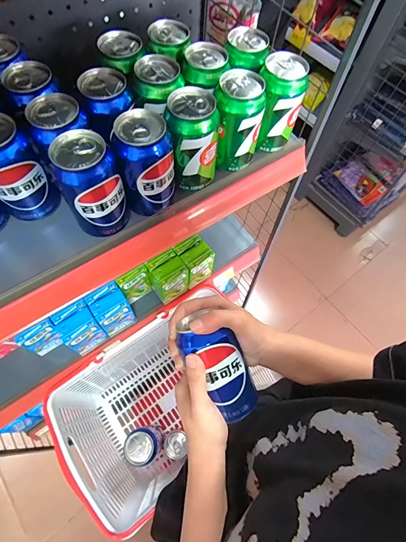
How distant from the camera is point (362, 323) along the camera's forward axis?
163.9cm

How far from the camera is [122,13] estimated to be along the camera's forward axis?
44.9cm

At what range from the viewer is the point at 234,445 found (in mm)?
342

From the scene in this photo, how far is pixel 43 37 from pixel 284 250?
1.55 m

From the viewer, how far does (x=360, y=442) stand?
0.24 metres

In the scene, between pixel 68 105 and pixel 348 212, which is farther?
pixel 348 212

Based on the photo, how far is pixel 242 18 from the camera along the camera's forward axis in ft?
1.68

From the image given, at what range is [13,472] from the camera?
113.1cm

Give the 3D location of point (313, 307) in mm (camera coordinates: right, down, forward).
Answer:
(538, 179, 1507)

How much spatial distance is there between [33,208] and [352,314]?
166.3 cm

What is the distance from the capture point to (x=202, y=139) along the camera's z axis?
350mm

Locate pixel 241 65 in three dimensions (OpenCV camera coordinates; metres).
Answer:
(0.050, -0.265, 0.398)

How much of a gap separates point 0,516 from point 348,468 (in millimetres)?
1378

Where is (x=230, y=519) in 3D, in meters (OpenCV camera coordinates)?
(0.027, 0.240, 0.298)

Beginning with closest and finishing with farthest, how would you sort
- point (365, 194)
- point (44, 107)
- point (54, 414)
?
point (44, 107), point (54, 414), point (365, 194)

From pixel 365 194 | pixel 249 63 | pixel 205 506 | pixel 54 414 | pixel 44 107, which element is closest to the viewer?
pixel 205 506

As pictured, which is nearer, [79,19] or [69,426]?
[79,19]

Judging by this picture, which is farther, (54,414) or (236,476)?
(54,414)

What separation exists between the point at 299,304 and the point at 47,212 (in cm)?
134.1

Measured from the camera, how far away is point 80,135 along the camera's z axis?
304mm

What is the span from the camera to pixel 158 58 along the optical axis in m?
0.36

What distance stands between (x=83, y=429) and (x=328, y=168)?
1493 millimetres

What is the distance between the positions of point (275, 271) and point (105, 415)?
1.01m
